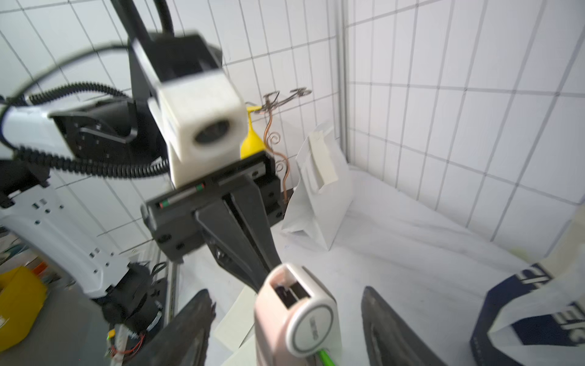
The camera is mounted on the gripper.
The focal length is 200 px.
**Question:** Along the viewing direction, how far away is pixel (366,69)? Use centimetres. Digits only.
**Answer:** 65

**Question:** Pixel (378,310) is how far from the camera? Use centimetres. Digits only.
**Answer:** 8

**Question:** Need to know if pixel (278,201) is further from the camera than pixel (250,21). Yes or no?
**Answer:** No.

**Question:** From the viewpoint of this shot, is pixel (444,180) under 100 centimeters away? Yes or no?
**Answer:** Yes.

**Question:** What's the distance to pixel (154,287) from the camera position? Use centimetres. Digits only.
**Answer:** 52

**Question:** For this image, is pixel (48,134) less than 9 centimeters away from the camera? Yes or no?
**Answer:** No.

